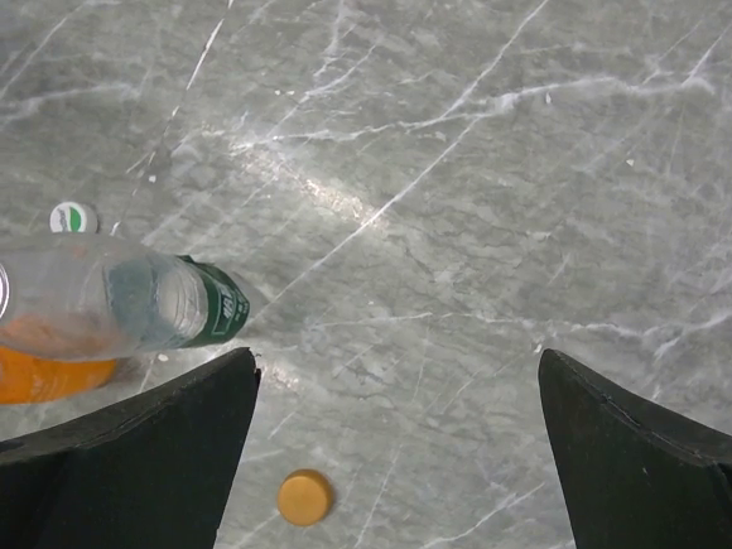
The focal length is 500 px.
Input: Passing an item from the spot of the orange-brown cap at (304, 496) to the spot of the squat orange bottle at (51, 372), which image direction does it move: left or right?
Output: left
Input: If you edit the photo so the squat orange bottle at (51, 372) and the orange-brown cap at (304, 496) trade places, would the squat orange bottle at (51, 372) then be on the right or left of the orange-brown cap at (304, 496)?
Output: right
